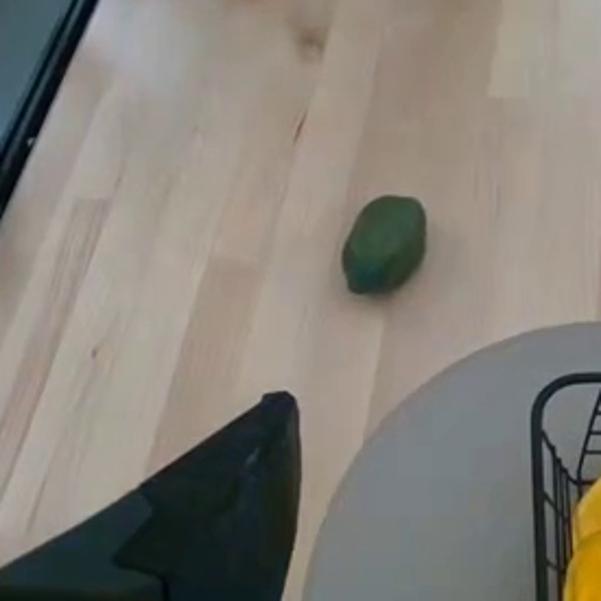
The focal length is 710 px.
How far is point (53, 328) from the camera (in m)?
0.517
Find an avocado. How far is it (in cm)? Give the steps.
Pixel: (385, 245)
Endpoints: (383, 197), (383, 291)
Apparent size = 291 − 197 = 94 px
Physical size ≈ 6.5 cm
Distance from the camera = focal length × physical size / apparent size = 710 × 6.5 / 94 = 49.1 cm
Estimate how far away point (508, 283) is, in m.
0.488
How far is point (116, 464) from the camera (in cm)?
46.5
